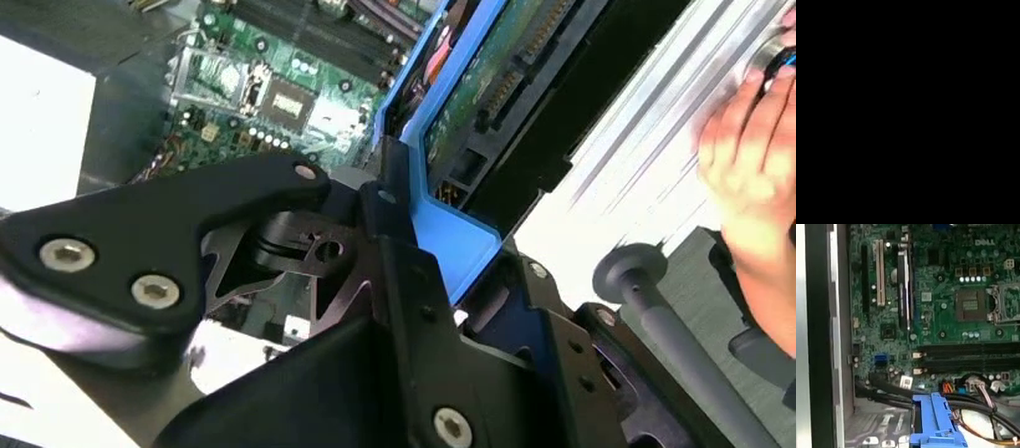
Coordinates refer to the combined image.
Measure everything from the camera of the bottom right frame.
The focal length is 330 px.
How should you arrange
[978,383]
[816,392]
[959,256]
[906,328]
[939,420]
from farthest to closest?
[959,256], [978,383], [906,328], [816,392], [939,420]

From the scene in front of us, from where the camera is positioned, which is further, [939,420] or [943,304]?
[943,304]

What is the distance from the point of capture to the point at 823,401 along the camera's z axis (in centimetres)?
28.0

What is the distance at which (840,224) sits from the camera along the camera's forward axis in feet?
1.35

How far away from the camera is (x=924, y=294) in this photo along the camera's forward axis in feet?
1.43

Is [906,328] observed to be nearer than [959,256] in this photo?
Yes

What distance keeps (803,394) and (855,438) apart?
0.566ft

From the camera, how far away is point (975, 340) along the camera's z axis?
0.43m

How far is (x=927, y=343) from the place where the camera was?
433 millimetres

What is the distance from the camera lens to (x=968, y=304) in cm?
43.0

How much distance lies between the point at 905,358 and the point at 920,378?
3.3 cm

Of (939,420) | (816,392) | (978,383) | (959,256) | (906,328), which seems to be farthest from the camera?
(959,256)

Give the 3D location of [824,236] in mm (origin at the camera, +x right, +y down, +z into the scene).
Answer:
(-72, -86, 284)

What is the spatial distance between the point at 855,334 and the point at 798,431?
15.9 cm

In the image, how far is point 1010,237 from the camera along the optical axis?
0.43 metres

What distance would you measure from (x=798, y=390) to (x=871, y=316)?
0.479 feet

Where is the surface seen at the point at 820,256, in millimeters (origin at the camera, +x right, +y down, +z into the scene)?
(-75, -68, 283)

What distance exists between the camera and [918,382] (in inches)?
16.89

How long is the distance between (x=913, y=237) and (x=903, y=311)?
0.13 m

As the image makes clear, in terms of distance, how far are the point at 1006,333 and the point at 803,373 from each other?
28.4 centimetres

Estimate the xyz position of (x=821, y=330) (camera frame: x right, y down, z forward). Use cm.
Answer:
(-7.4, -0.5, 28.2)

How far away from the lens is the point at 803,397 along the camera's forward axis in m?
0.46

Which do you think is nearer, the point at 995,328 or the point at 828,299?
the point at 828,299
